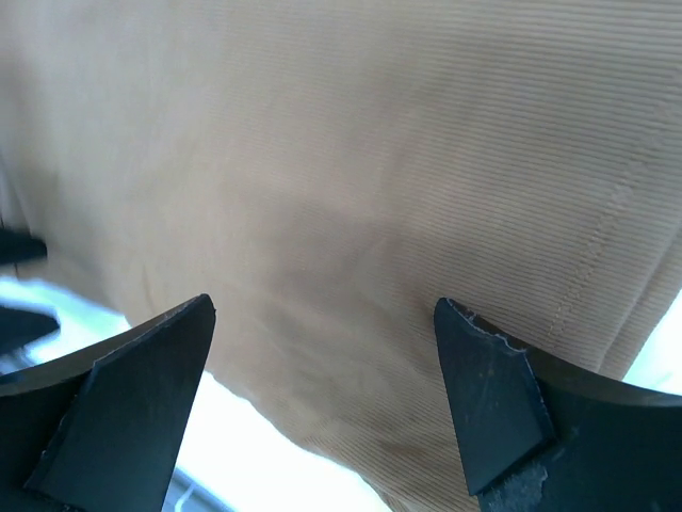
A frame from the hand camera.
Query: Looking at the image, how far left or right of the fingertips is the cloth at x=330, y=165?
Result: Right 0.2 centimeters.
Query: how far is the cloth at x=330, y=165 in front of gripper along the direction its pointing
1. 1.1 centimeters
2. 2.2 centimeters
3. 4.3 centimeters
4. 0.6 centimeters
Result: 3. 4.3 centimeters
